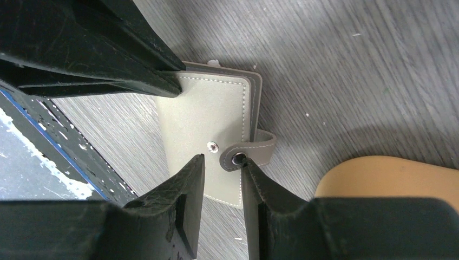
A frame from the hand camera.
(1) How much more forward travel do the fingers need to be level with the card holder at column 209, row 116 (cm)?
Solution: 2.4
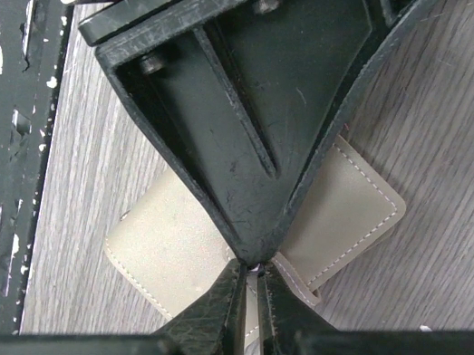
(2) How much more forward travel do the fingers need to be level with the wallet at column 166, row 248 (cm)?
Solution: 1.2
